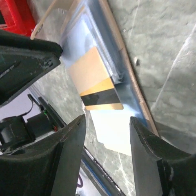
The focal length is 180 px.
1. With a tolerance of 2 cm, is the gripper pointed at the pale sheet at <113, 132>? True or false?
False.
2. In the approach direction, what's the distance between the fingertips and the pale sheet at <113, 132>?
15 mm.
